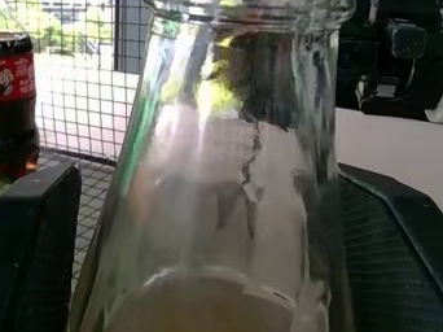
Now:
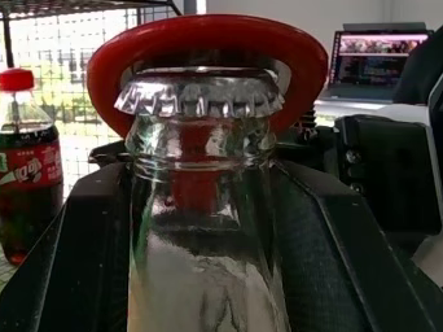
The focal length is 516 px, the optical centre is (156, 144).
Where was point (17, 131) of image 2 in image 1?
out of view
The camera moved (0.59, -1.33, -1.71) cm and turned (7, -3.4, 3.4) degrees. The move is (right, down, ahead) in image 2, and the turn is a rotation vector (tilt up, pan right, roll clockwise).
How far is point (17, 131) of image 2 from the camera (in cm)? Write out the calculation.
Same point in image 1: out of view, so can't triangulate
Estimated depth ≈ 39.7 cm
